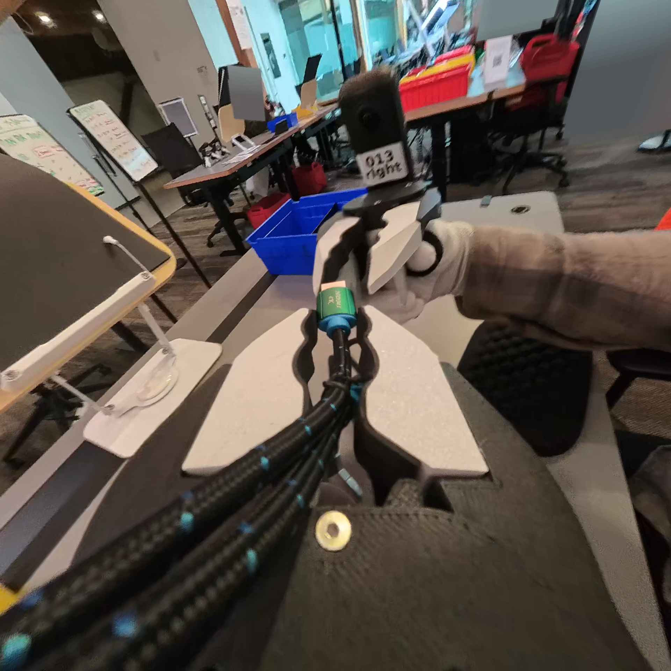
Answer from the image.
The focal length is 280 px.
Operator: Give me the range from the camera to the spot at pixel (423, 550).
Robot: approx. 0.05 m
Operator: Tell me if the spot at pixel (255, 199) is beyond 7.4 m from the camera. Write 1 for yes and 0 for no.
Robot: 0
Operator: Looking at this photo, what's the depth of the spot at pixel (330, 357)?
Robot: approx. 0.45 m
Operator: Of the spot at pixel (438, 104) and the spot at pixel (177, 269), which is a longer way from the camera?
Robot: the spot at pixel (177, 269)
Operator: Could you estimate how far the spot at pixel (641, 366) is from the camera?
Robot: approx. 0.29 m
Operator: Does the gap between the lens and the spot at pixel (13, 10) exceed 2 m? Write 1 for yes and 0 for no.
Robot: 1
